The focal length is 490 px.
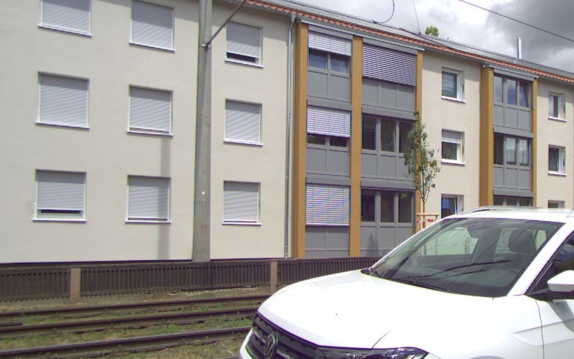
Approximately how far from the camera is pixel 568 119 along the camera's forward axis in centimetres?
2361

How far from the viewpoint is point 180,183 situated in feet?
53.2

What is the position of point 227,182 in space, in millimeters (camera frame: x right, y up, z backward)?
(-1955, -125, -16968)

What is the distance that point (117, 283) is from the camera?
10.1m

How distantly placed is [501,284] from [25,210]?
577 inches

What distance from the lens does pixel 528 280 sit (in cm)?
254

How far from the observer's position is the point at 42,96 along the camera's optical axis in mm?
15158

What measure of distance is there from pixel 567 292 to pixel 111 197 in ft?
47.9

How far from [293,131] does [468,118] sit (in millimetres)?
8613

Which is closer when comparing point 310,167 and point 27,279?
point 27,279

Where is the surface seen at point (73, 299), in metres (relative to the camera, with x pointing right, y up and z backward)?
(-4.00, -2.20, -9.75)

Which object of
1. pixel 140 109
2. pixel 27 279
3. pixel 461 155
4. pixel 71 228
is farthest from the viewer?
pixel 461 155

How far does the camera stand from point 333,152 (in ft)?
58.7

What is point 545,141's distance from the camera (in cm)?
2299

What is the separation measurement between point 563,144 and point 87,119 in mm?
21301

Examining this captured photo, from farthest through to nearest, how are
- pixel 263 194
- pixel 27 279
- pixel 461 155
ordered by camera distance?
pixel 461 155 → pixel 263 194 → pixel 27 279

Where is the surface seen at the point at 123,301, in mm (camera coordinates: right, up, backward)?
(-2939, -2144, -9209)

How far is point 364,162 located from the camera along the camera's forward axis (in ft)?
60.2

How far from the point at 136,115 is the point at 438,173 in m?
11.9

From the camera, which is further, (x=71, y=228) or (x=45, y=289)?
(x=71, y=228)

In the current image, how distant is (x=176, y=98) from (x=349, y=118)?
238 inches

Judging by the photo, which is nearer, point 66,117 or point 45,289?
point 45,289

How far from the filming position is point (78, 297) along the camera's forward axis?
386 inches
